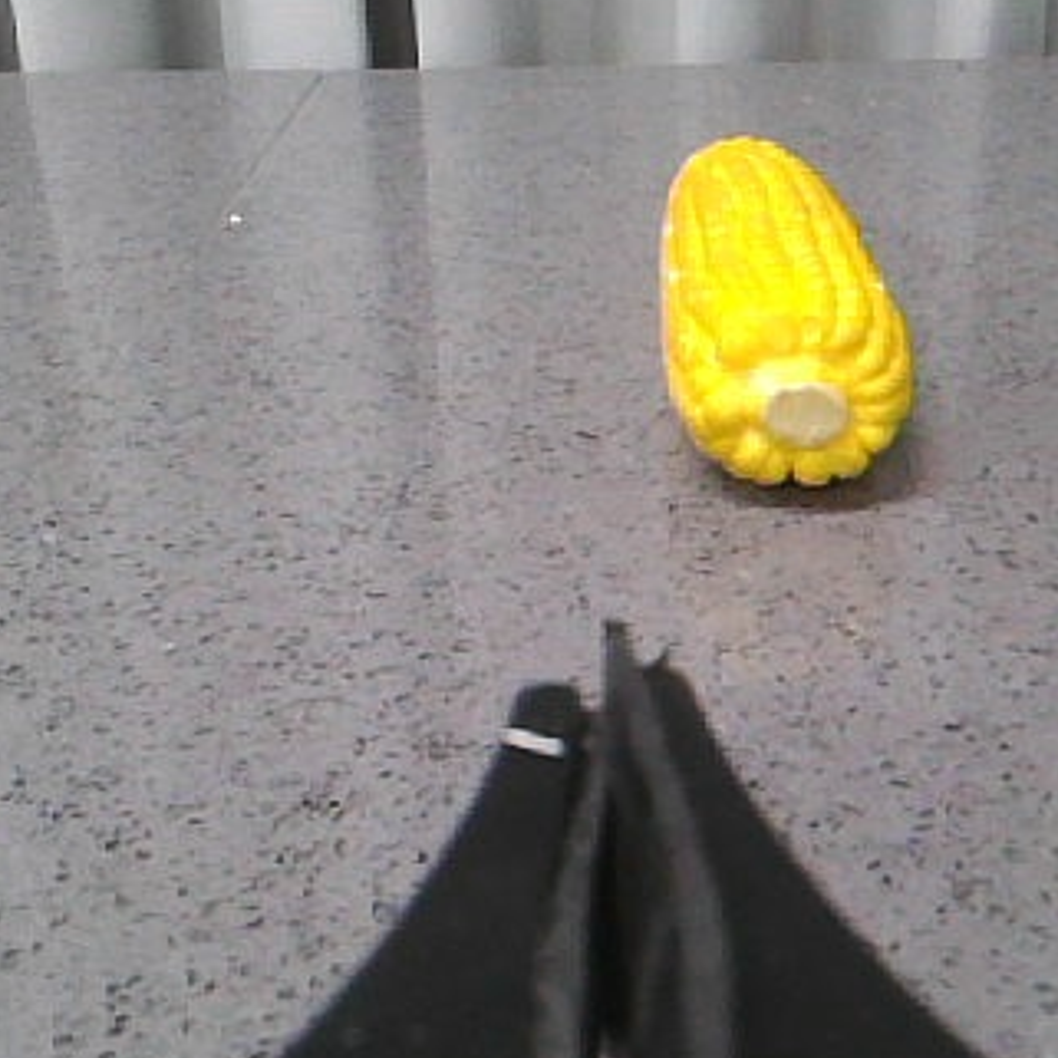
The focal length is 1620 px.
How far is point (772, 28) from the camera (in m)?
0.701
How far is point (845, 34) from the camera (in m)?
0.706
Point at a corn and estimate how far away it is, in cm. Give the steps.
Pixel: (782, 308)
Endpoints: (664, 319), (898, 303)
Size in pixels = sqrt((898 - 664)^2 + (319 - 303)^2) = 235 px
True size ≈ 5.0 cm
Distance = focal length * true size / size in pixels = 1620 * 5.0 / 235 = 34.5 cm
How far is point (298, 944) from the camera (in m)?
0.231
